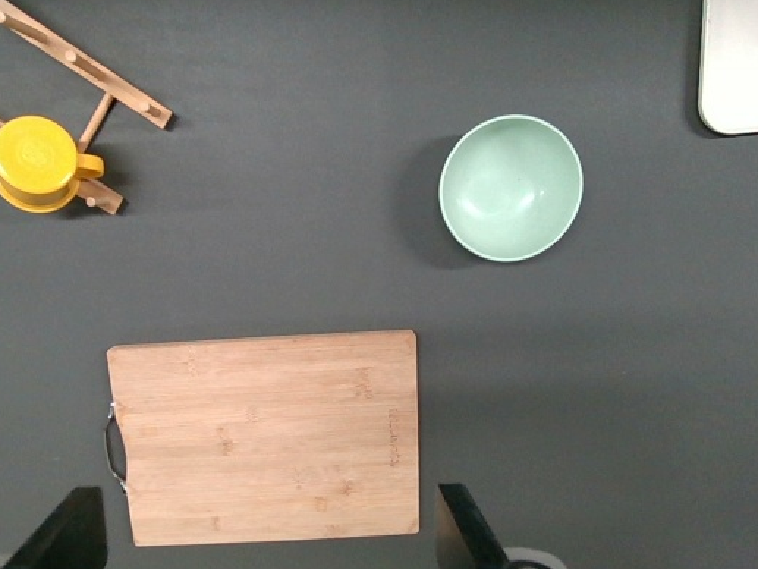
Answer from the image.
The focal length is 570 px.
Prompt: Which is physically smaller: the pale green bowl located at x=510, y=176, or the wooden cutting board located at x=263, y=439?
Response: The pale green bowl.

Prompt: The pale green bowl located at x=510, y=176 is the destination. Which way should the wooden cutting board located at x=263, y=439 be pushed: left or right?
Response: Right.

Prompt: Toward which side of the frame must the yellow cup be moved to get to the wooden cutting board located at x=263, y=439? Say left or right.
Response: Right.

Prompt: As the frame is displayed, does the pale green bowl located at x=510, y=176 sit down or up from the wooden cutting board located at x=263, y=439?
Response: Up.

